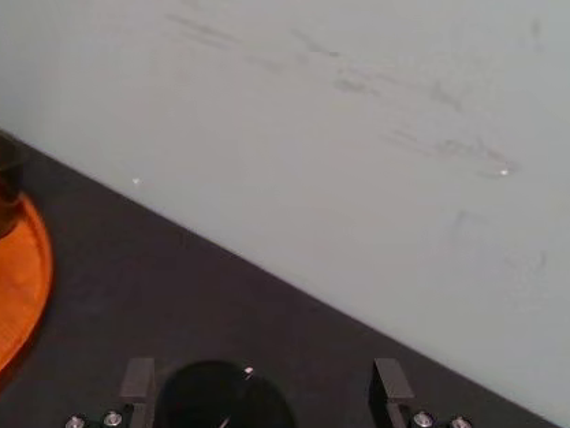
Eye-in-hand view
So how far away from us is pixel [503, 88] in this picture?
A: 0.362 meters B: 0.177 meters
A
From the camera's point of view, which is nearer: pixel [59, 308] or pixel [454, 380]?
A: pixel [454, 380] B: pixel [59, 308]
B
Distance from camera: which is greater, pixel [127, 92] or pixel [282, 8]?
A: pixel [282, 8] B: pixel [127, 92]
B
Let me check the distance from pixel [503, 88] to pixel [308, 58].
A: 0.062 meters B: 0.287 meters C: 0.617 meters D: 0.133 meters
D
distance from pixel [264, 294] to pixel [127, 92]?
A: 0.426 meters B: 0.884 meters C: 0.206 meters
C
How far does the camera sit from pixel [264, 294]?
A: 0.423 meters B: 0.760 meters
A
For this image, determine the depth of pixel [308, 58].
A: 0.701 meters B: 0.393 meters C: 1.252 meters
B
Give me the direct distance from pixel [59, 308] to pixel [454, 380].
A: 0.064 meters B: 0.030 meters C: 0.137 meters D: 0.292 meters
D
